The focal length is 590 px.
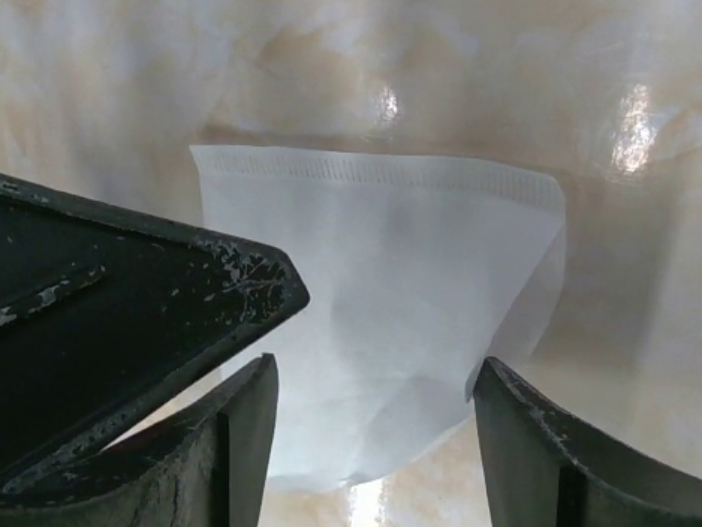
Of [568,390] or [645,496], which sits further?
[568,390]

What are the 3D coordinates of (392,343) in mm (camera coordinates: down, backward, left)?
(23, -167, -12)

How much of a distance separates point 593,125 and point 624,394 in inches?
2.52

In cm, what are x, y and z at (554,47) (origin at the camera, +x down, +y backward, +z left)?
(-4.8, -12.8, -4.5)

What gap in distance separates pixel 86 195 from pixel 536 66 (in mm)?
166

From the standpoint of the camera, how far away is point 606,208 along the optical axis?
12.9 cm

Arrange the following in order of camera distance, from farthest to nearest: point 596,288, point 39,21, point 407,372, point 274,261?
point 39,21 > point 407,372 > point 596,288 > point 274,261

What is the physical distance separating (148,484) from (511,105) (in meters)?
0.109

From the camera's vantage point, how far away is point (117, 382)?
0.097m

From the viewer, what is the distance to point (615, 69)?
4.81 inches

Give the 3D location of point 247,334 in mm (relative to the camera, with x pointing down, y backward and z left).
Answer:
(13, -108, 19)

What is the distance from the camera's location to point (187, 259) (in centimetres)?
10.6

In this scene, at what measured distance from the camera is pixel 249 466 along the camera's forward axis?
0.377 feet

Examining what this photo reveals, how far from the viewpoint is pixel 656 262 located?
12.6 centimetres

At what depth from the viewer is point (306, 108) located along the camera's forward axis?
0.164 m

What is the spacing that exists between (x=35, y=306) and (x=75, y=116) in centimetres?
14.3

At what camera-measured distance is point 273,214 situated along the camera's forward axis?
0.585 feet

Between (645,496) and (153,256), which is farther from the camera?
(153,256)

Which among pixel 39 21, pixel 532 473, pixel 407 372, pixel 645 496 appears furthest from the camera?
pixel 39 21

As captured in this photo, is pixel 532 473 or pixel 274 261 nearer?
pixel 532 473

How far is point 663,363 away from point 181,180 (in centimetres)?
15.0

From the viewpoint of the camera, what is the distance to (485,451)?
0.129 metres

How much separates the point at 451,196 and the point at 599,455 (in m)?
0.080
